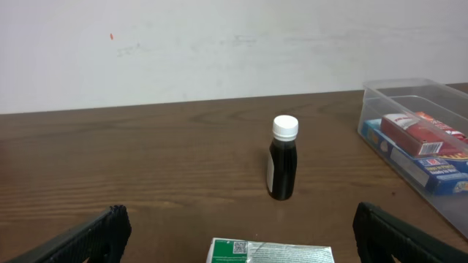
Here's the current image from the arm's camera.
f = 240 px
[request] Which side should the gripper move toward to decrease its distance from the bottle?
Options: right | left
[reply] right
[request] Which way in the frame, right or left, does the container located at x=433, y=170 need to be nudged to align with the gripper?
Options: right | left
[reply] left
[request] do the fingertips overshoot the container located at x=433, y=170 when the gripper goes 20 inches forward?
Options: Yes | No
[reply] Yes
